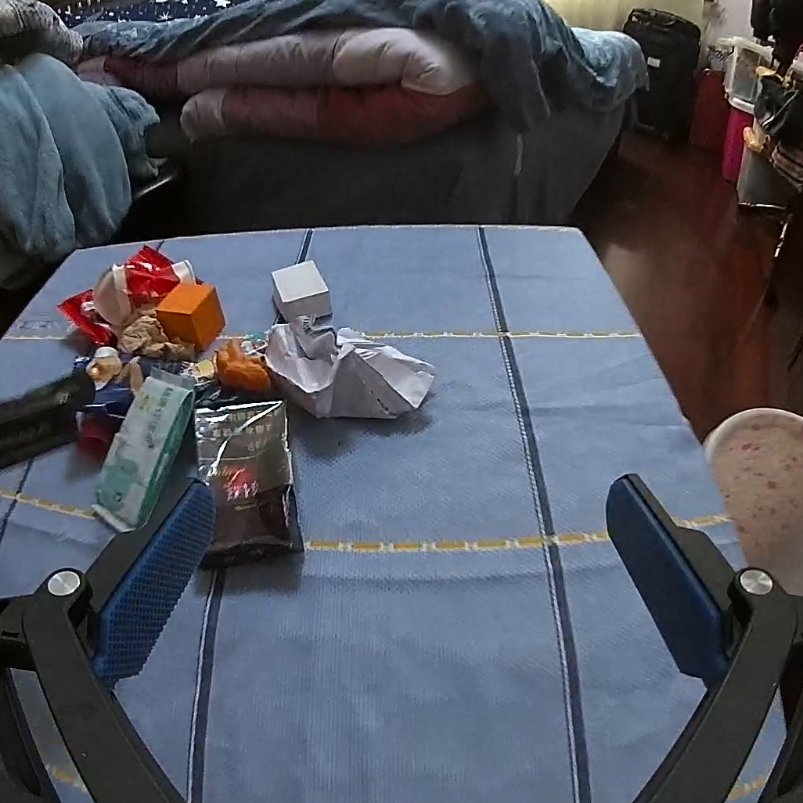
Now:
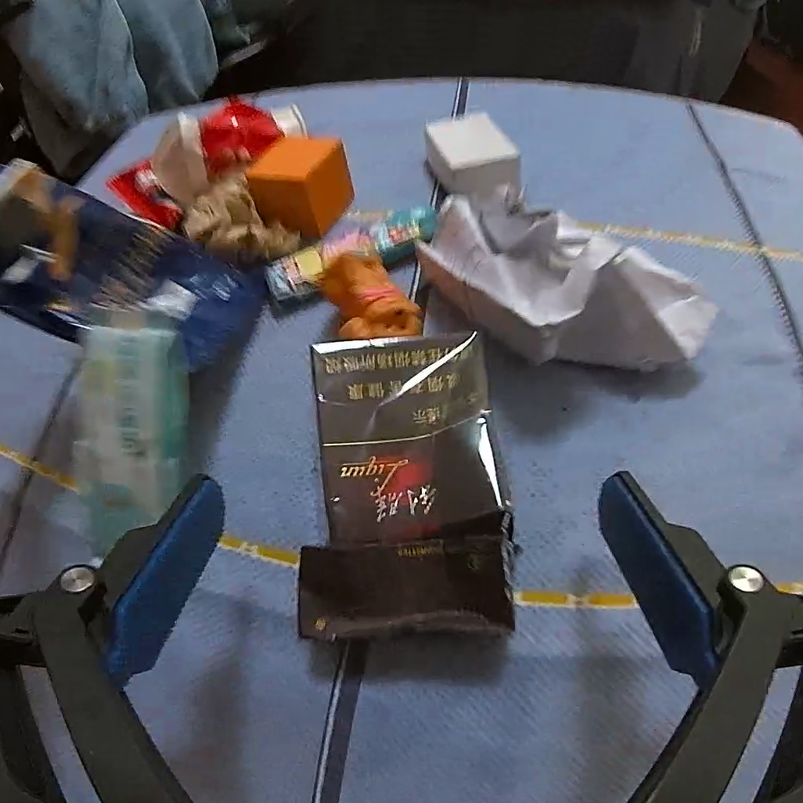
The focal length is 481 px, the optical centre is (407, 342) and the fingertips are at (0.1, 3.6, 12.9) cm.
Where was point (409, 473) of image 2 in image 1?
[244, 475]
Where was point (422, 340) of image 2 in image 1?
[255, 405]
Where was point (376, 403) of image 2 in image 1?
[225, 439]
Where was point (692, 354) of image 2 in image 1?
[417, 406]
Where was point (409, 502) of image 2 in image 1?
[244, 490]
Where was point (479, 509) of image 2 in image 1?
[274, 485]
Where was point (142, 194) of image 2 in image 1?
[85, 317]
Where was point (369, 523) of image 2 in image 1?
[222, 500]
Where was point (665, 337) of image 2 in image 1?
[399, 397]
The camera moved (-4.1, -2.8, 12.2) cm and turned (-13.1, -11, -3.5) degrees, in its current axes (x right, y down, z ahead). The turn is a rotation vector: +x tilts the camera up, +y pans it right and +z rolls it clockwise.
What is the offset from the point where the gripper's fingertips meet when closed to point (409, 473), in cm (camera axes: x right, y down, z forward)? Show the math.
Match in image 1: (244, 475)
Lens distortion: too large to triangulate
Depth by eye ≈ 12.3 cm
Right of the camera = (x - centre x) × depth / focal length = (409 - 407) × 12.3 / 481 = 0.1 cm
Down from the camera = (y - centre y) × depth / focal length = (473 - 342) × 12.3 / 481 = 3.3 cm
Offset = (right, down, depth) - fingertips = (0.1, 3.3, 12.3) - (0.1, 3.6, 12.9) = (0.0, -0.3, -0.6) cm
If I closed now, would that point be between the fingertips? yes
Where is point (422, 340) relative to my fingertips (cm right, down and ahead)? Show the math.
Match in image 1: (255, 405)
Lens distortion: too large to triangulate
Depth by eye ≈ 14.6 cm
Right of the camera = (x - centre x) × depth / focal length = (422 - 407) × 14.6 / 481 = 0.5 cm
Down from the camera = (y - centre y) × depth / focal length = (340 - 342) × 14.6 / 481 = -0.1 cm
Offset = (right, down, depth) - fingertips = (0.5, -0.1, 14.6) - (0.1, 3.6, 12.9) = (0.4, -3.7, 1.7) cm
If I closed now, would that point be between the fingertips? no
